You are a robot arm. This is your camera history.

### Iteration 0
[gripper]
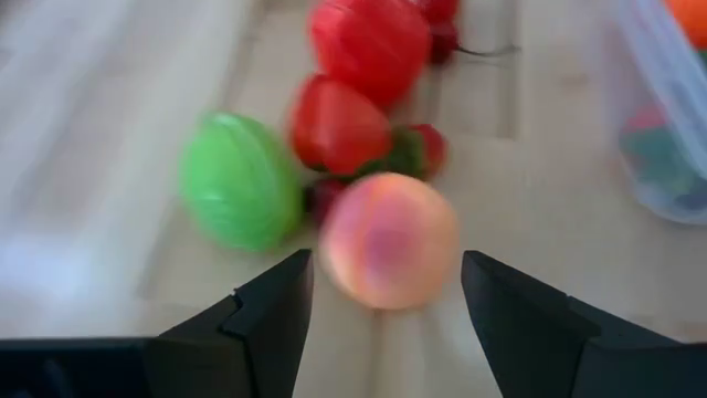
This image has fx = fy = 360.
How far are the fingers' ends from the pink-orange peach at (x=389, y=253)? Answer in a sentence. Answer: The fingertips are 18 millimetres from the pink-orange peach at (x=389, y=253).

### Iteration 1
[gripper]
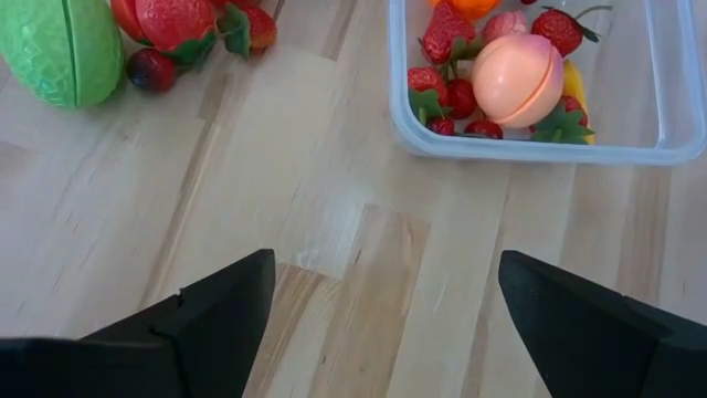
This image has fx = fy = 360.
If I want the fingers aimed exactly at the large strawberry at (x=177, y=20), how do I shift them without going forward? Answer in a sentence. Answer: The move is 102 millimetres left and 81 millimetres up.
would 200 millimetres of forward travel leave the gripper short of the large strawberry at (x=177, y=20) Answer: no
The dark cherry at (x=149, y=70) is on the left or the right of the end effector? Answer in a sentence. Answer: I'd say left.

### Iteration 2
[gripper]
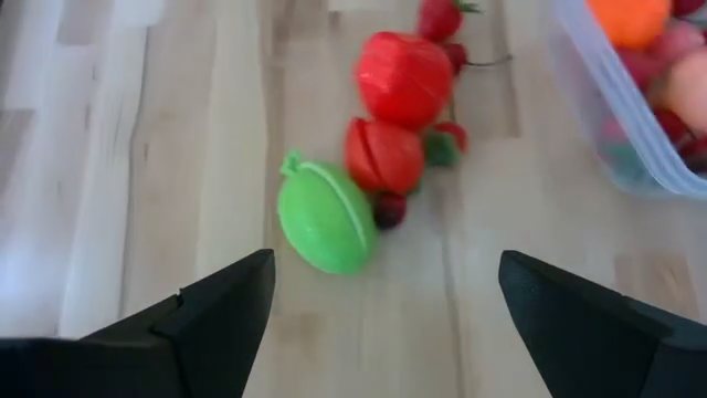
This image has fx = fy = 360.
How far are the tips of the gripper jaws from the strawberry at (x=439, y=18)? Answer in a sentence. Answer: Distance is 200 millimetres.
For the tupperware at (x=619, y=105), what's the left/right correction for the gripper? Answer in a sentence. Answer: It's 120 millimetres right.
